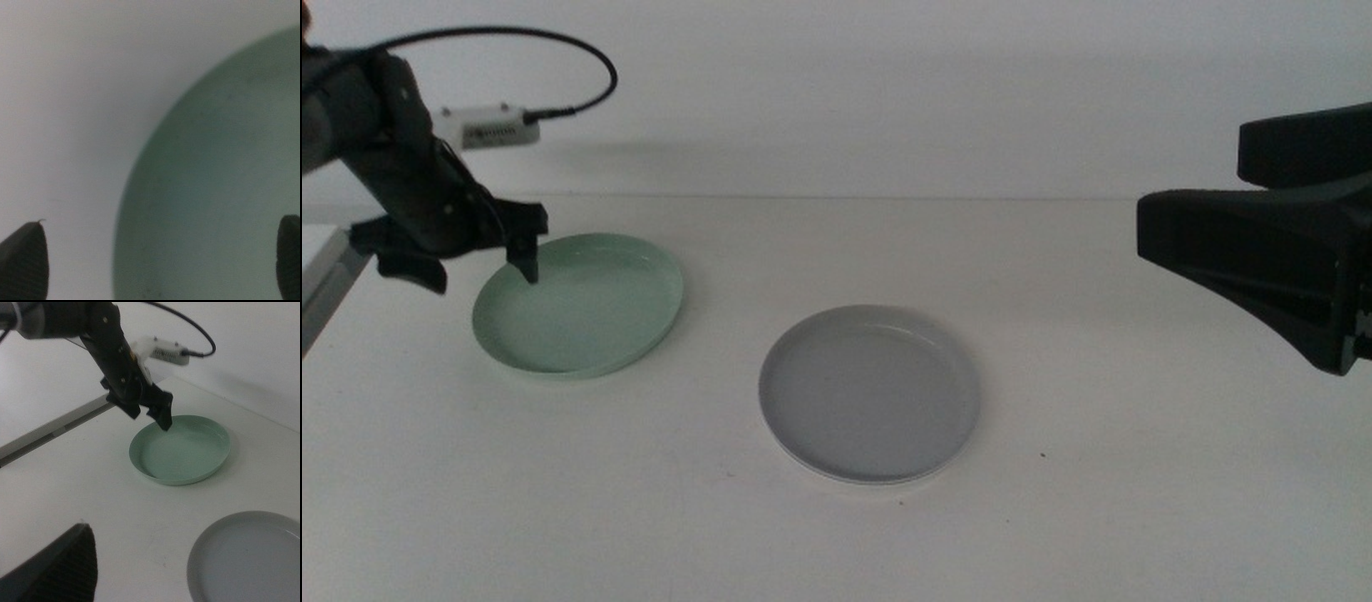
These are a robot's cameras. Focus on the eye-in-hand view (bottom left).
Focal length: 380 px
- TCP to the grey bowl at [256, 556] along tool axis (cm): 33
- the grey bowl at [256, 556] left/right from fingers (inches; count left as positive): -3
